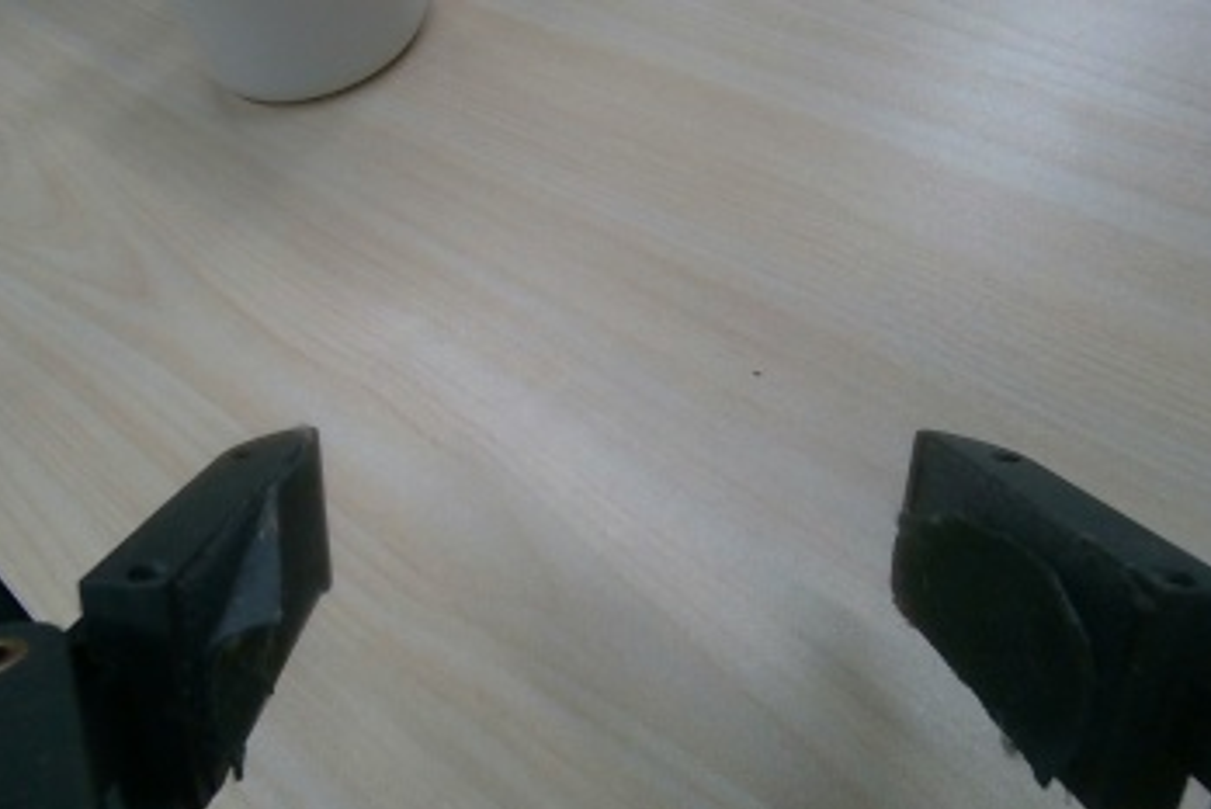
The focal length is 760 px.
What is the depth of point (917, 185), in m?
0.166
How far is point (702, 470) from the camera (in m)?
0.141
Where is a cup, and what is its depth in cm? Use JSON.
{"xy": [289, 50], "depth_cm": 20.1}
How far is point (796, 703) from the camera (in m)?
0.120
